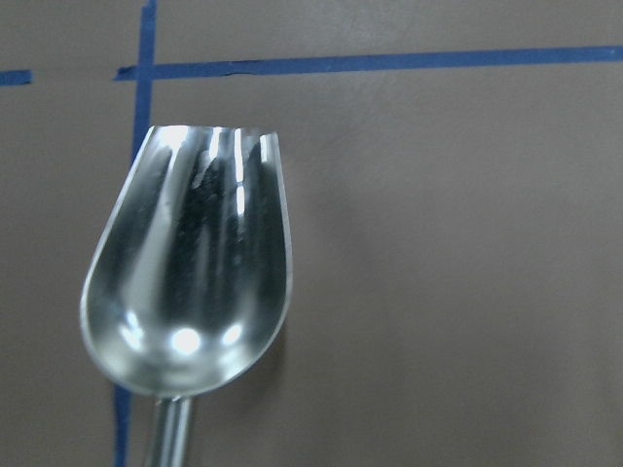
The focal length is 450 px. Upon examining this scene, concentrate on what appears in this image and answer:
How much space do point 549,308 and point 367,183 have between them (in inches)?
4.80

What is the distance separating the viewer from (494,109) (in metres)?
0.267

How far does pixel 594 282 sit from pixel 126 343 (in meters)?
0.250

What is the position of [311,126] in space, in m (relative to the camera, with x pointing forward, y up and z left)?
(0.269, 0.063, 0.001)

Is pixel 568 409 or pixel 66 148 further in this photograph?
pixel 66 148

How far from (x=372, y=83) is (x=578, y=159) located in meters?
0.128

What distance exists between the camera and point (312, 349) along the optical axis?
24.7cm

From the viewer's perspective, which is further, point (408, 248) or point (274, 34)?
point (274, 34)

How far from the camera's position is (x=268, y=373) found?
24.6 centimetres

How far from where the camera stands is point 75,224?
26.4cm

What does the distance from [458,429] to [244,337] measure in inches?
4.88

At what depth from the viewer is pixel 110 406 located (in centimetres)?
24.6

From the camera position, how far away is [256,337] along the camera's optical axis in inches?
8.88

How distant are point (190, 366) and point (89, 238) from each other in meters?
0.101

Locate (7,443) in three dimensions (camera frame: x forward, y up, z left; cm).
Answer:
(24.4, -11.5, 16.7)

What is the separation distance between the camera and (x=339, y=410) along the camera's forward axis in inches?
9.52

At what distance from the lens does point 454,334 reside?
0.247m

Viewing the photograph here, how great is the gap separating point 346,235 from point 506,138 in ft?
0.363

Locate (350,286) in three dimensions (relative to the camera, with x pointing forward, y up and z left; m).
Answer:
(0.252, -0.031, -0.021)

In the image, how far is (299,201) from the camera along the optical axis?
10.27 inches
